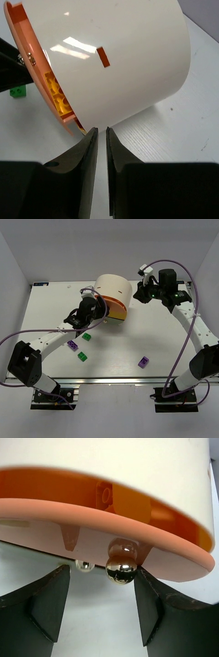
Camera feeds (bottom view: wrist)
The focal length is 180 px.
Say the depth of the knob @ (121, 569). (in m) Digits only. 0.123
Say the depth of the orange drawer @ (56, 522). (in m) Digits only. 0.093
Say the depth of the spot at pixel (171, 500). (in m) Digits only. 0.106
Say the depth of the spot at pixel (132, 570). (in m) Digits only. 0.126
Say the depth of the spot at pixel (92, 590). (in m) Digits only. 0.340
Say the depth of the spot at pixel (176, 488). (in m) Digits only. 0.110
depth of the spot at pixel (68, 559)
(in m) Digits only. 0.326
